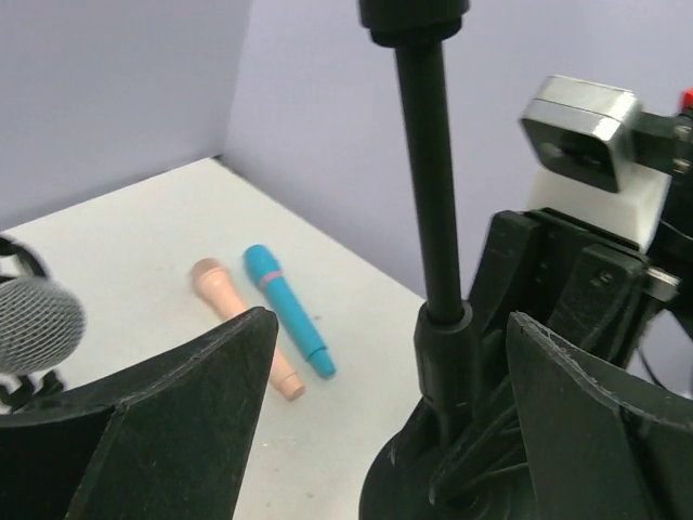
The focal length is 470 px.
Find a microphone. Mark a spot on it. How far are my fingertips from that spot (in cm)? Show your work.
Where the fingertips would meet: at (388, 319), depth ~ 14.9 cm
Microphone: at (16, 316), depth ~ 23.5 cm
Ahead = object depth - fingertip depth = 23.5 - 14.9 = 8.6 cm
Right of the fingertips ~ -19.2 cm
Down from the fingertips ~ 0.9 cm
Straight-line distance = sqrt(ahead**2 + right**2 + down**2) = sqrt(8.6**2 + (-19.2)**2 + 0.9**2) = 21.1 cm
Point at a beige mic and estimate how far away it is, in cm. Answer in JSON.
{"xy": [210, 278], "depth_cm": 63.5}
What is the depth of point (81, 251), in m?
0.631
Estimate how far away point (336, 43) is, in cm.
75.3
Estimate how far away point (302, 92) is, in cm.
81.4
